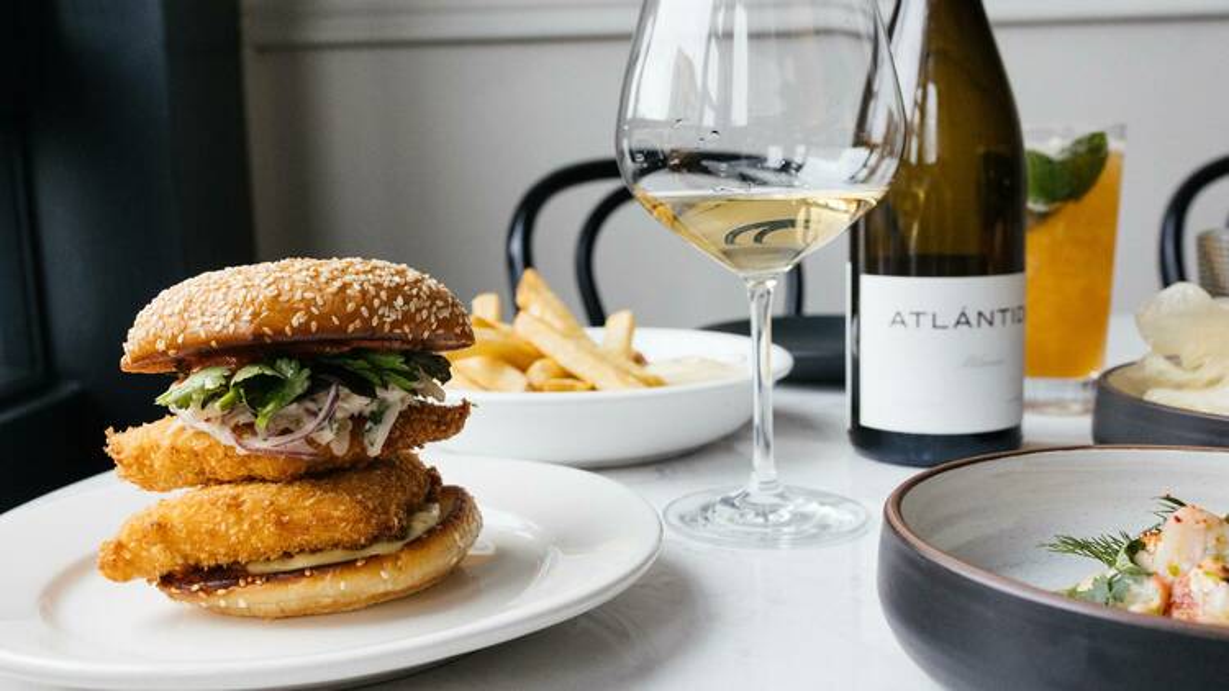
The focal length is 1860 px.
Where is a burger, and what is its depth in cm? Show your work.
Pixel: (295, 439)
Edges: (213, 609), (380, 262)
Size in pixels = √((380 − 213)² + (609 − 262)²) = 385 px
True size ≈ 12.3 cm
Distance = focal length × true size / size in pixels = 1860 × 12.3 / 385 = 59.4 cm
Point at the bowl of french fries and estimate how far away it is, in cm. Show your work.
Pixel: (595, 383)
Edges: (454, 374), (785, 374)
Size in pixels = 785 − 454 = 331 px
True size ≈ 14.1 cm
Distance = focal length × true size / size in pixels = 1860 × 14.1 / 331 = 79.2 cm
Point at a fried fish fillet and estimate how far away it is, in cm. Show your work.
Pixel: (228, 464)
Edges: (117, 464), (464, 424)
Size in pixels = √((464 − 117)² + (464 − 424)²) = 349 px
True size ≈ 11.3 cm
Distance = focal length × true size / size in pixels = 1860 × 11.3 / 349 = 60.2 cm
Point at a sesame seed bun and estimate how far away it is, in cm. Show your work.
Pixel: (294, 311)
Edges: (133, 325), (458, 302)
Size in pixels = √((458 − 133)² + (325 − 302)²) = 326 px
True size ≈ 10.3 cm
Distance = focal length × true size / size in pixels = 1860 × 10.3 / 326 = 58.8 cm
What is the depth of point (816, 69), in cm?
63.7
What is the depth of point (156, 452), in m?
0.602
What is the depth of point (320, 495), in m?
0.593
